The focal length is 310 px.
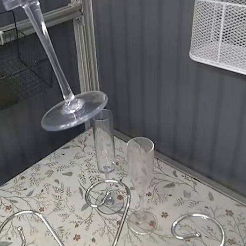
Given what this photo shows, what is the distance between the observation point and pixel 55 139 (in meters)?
1.033

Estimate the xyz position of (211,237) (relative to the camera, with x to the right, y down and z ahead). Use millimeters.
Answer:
(185, 232, 720)

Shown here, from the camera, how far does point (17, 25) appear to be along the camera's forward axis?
0.785 m

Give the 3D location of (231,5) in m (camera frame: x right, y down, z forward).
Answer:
(0.169, -0.178, 0.527)

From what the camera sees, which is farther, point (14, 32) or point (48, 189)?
point (48, 189)

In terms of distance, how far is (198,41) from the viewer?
0.596m

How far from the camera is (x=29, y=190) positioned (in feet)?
2.782

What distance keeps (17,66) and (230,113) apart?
1.786 feet

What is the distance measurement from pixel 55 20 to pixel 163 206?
0.544 meters

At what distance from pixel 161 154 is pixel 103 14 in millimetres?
421

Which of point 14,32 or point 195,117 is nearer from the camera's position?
point 14,32

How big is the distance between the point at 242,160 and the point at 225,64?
306mm

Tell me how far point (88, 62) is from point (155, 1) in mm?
318

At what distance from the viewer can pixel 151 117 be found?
95.4 centimetres

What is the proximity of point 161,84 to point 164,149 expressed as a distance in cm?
20.1

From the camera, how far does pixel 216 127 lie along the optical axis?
2.654 ft

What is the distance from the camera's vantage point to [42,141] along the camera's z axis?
0.993 metres

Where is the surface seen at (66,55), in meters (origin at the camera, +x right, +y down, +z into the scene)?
(-0.182, -0.197, 0.954)

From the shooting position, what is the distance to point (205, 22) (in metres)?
0.568

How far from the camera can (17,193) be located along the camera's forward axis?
0.839 meters
